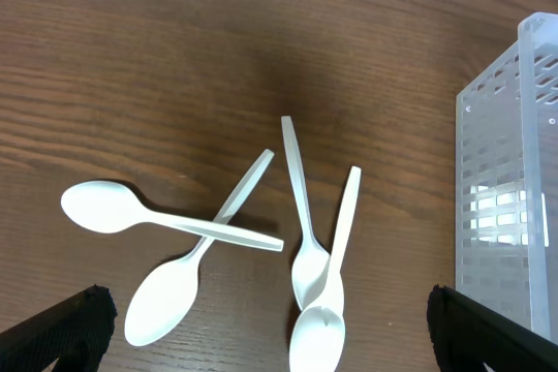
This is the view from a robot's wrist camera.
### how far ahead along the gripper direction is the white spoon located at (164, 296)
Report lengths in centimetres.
10.4 cm

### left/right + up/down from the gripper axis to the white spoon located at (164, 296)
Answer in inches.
2.8 in left / 3.9 in down

